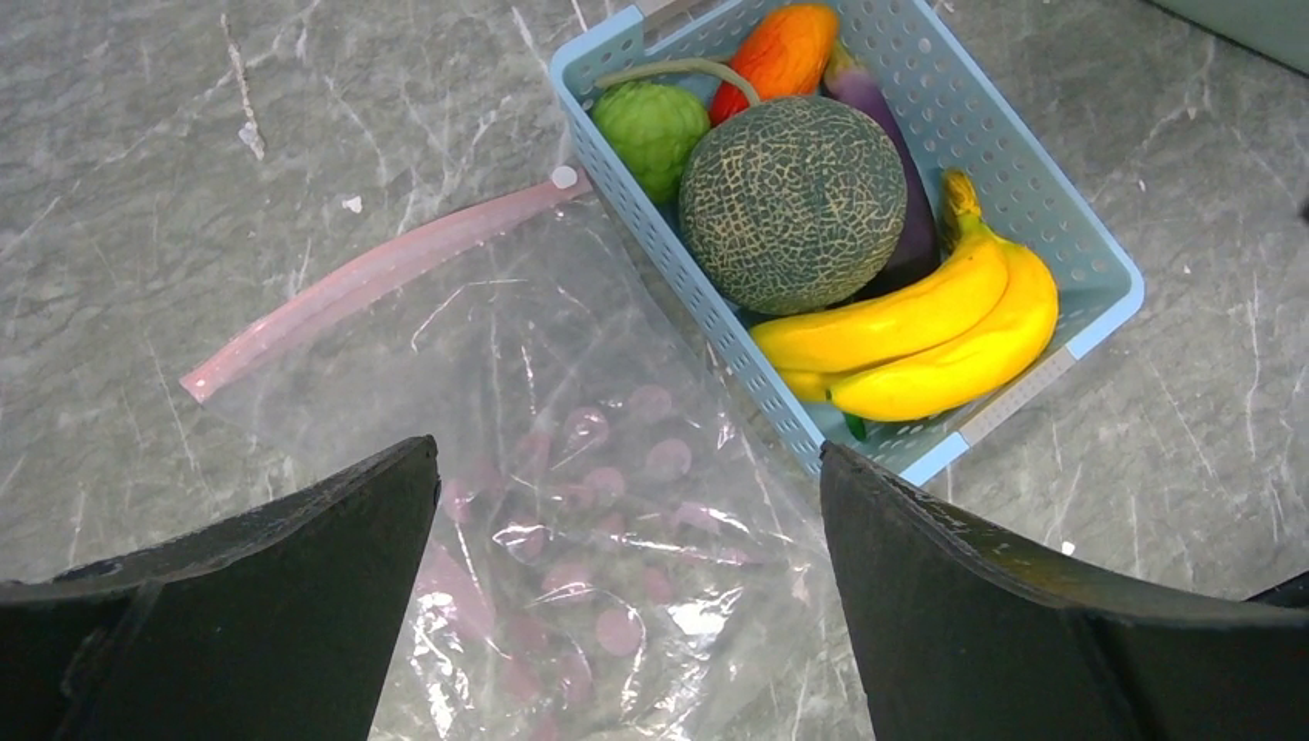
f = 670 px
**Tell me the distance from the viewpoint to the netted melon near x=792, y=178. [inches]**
12.3in

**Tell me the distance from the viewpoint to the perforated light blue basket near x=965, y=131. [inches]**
15.8in

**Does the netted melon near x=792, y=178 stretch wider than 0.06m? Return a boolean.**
true

